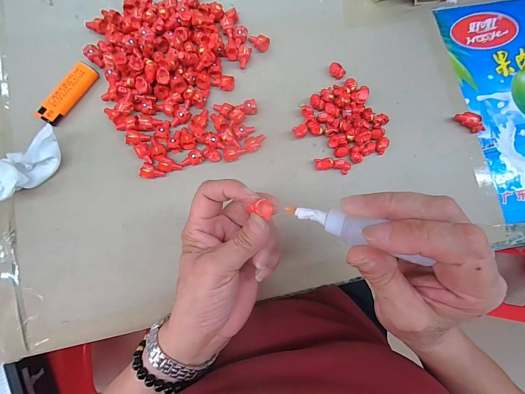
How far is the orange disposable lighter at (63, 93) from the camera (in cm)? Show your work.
Endpoints: (90, 66), (43, 120)
Real span ~ 8.2 cm
Apparent span = sqrt((90 - 43)**2 + (120 - 66)**2) = 72 px
Focal length ~ 260 px
Distance from the camera = focal length * real span / apparent span = 260 * 8.2 / 72 = 29.6 cm
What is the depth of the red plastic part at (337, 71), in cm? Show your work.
Endpoints: (337, 62), (337, 79)
Real span ~ 2.2 cm
Apparent span = 79 - 62 = 17 px
Distance from the camera = focal length * real span / apparent span = 260 * 2.2 / 17 = 33.6 cm
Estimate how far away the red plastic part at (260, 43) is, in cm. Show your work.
Endpoints: (248, 41), (270, 41)
Real span ~ 2.7 cm
Apparent span = 270 - 248 = 22 px
Distance from the camera = focal length * real span / apparent span = 260 * 2.7 / 22 = 31.9 cm
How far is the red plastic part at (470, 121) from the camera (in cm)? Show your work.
Endpoints: (458, 113), (483, 131)
Real span ~ 3.8 cm
Apparent span = sqrt((483 - 458)**2 + (131 - 113)**2) = 31 px
Distance from the camera = focal length * real span / apparent span = 260 * 3.8 / 31 = 31.9 cm
